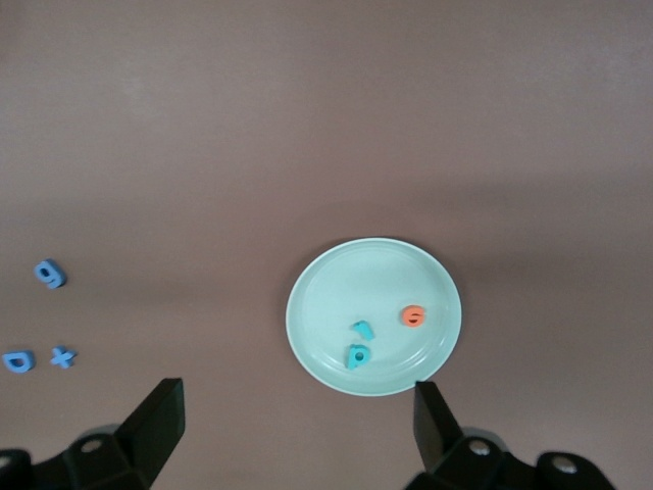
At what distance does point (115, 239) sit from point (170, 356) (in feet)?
0.53

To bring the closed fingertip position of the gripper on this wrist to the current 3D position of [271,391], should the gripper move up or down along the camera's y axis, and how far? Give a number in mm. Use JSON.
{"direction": "down", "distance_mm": 128}

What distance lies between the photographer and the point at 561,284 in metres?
0.45

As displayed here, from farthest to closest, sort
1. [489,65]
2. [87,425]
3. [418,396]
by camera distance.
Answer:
[87,425] → [489,65] → [418,396]

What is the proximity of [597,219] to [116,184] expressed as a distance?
533 millimetres

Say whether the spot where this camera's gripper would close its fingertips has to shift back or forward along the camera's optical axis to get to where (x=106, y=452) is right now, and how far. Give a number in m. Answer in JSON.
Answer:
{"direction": "back", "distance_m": 0.060}

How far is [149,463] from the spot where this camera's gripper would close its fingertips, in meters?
0.06

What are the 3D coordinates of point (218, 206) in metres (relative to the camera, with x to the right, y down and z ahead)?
(-0.123, -0.045, 0.441)

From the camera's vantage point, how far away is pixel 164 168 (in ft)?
1.41

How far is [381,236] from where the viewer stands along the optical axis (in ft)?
1.46

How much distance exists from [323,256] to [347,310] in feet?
0.27

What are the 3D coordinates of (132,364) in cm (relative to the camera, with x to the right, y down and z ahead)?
(-25.4, 15.2, 50.5)

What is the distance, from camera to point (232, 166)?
42.8 centimetres

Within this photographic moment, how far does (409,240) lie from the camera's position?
444 mm

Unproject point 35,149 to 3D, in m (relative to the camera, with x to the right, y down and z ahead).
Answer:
(-0.323, -0.107, 0.430)

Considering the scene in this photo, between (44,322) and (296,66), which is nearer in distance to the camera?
(296,66)

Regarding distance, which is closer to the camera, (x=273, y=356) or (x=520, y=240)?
(x=520, y=240)

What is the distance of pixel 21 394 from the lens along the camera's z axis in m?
0.52

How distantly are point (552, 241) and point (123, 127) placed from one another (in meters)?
0.48

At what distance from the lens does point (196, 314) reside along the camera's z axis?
48.1cm

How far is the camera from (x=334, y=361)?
48.3 cm

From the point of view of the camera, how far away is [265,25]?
38.6 cm

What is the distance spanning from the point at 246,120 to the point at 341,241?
165mm

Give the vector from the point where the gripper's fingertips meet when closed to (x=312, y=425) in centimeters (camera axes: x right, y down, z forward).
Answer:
(-1.1, 17.8, 35.9)

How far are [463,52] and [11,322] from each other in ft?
2.02

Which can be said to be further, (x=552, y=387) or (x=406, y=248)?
(x=552, y=387)

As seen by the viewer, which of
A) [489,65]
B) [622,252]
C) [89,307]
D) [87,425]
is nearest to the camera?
[489,65]
